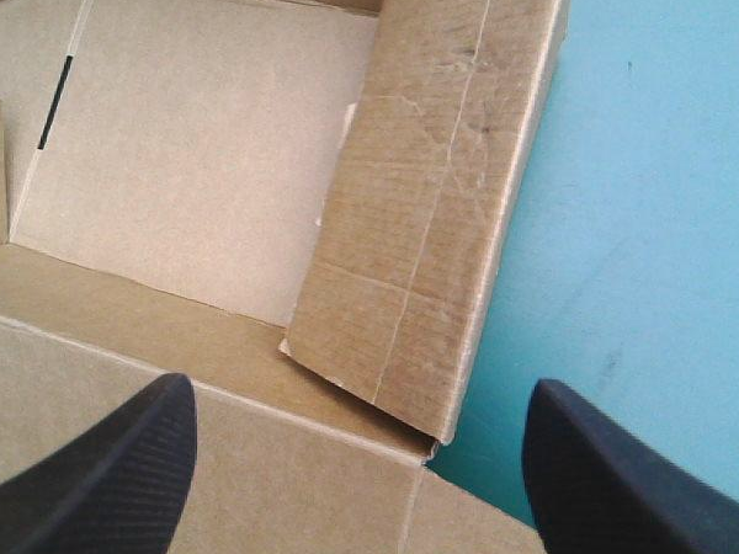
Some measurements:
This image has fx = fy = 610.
gap between jaw tips and the box at <170, 177>? I need it in cm. Answer: Approximately 26cm
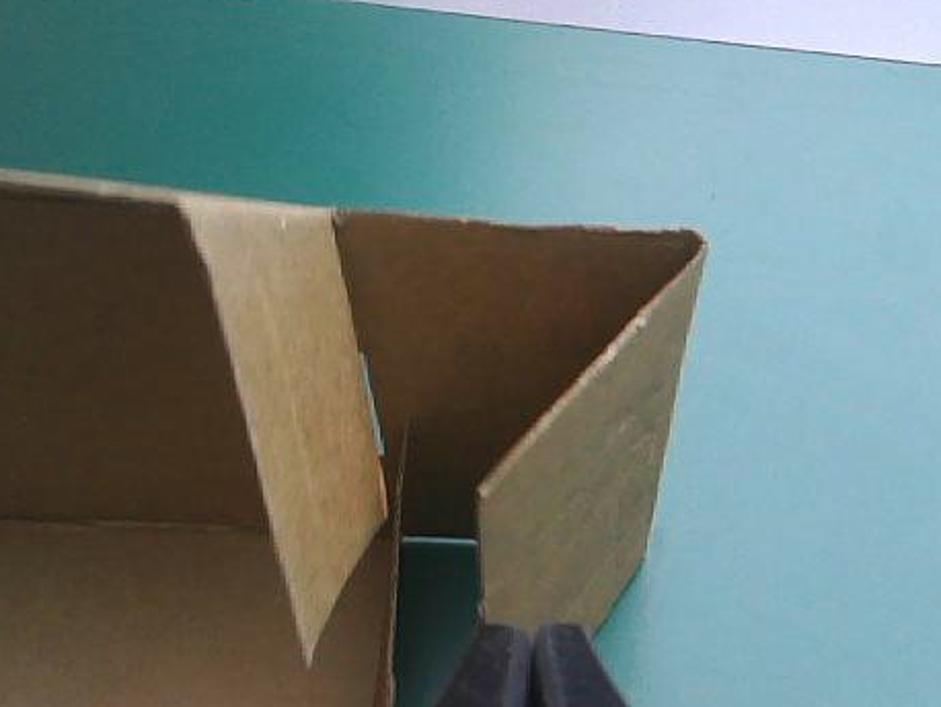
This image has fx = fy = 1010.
gap between jaw tips and the box at <97, 586>? I need it in cm. Answer: Approximately 32cm
